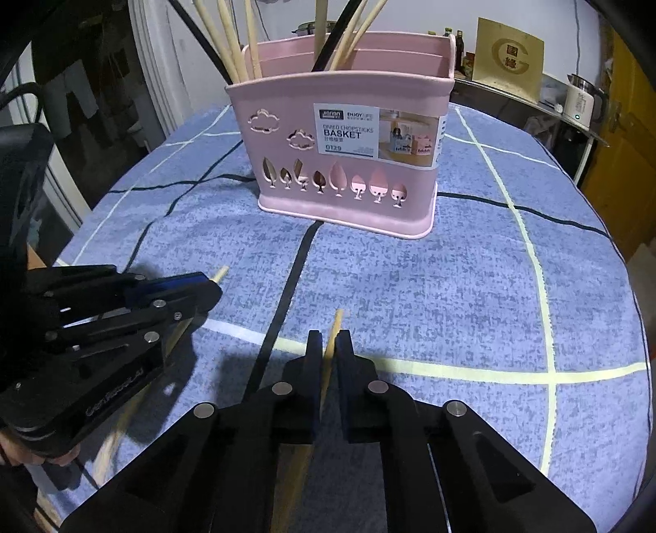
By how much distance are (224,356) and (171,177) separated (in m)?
0.28

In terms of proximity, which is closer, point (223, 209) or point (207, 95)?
point (223, 209)

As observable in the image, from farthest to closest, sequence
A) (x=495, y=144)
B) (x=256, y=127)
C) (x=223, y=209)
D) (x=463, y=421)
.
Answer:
1. (x=495, y=144)
2. (x=223, y=209)
3. (x=256, y=127)
4. (x=463, y=421)

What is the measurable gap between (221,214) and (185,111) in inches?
42.39

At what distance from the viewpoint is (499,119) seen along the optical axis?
948mm

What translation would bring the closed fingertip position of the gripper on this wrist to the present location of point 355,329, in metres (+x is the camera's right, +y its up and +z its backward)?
(0.014, 0.008, -0.003)

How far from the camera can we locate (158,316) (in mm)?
97

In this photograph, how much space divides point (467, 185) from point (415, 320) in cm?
15.8

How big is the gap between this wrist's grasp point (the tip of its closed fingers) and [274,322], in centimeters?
3.4

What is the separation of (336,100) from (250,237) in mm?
113

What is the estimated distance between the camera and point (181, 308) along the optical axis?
4.69 inches

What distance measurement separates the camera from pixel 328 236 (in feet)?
0.57

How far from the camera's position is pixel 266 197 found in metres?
0.20

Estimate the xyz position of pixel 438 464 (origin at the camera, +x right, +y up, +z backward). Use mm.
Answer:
(34, -58, -55)

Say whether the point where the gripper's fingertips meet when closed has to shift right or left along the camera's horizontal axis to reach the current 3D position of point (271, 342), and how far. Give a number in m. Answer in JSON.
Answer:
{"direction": "left", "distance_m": 0.031}

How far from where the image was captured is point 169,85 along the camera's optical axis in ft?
2.28

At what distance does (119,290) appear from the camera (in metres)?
0.11

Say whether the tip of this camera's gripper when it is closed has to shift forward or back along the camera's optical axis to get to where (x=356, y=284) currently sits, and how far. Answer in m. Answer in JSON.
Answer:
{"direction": "forward", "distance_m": 0.020}

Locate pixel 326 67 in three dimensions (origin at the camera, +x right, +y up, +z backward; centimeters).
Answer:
(0.0, 14.4, -13.1)

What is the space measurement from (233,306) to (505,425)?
0.558ft

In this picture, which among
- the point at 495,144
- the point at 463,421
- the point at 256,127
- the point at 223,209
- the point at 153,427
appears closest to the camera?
the point at 463,421

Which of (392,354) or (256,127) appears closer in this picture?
(392,354)

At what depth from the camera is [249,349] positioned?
0.428 feet

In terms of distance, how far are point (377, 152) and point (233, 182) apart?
0.536ft

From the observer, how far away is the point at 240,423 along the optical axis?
0.200 ft

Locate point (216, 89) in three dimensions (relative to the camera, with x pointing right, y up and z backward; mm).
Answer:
(-526, 889, -882)
